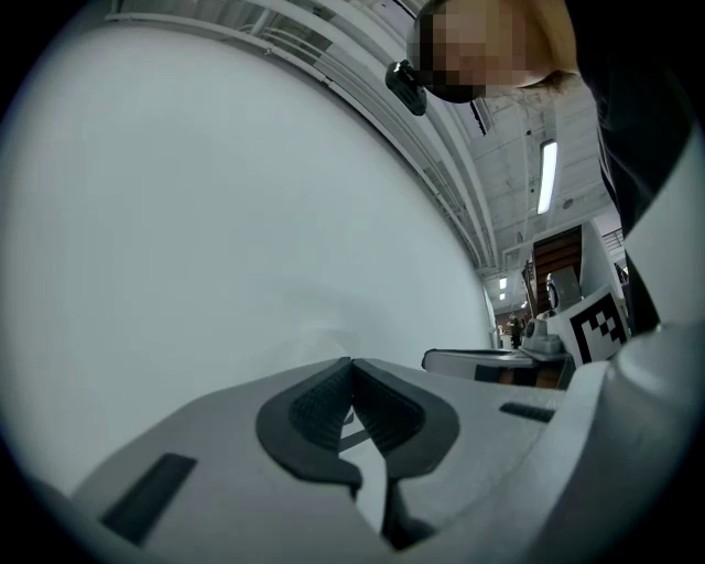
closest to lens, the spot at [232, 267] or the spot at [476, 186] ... spot at [232, 267]
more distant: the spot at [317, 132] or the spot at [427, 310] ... spot at [427, 310]
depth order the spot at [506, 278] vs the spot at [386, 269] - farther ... spot at [506, 278]
